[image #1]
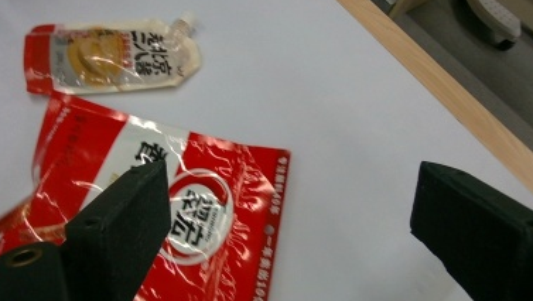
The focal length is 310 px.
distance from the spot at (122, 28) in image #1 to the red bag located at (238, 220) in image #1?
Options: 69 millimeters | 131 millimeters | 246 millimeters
246 millimeters
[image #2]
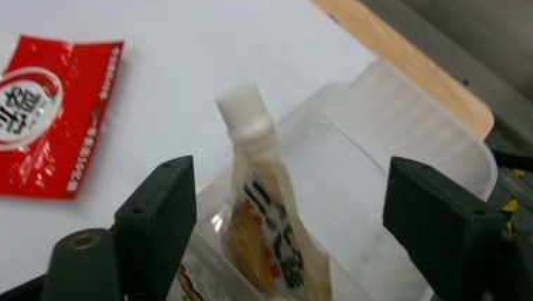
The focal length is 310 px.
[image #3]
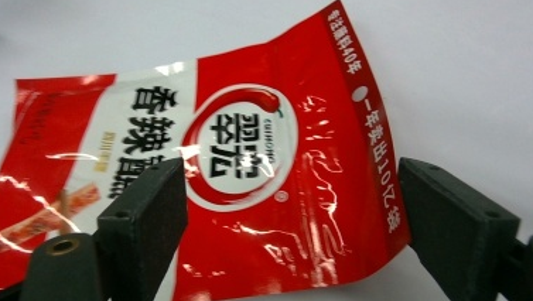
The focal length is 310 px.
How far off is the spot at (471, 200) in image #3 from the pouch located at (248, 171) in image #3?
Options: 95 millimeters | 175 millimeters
95 millimeters
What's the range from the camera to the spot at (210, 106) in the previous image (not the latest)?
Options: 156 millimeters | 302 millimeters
302 millimeters
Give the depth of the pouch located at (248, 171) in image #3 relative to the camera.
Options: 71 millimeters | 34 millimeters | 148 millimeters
148 millimeters
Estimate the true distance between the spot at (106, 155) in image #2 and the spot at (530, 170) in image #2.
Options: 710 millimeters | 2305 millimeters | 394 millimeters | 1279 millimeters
1279 millimeters
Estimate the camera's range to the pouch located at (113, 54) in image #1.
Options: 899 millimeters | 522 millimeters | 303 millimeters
303 millimeters
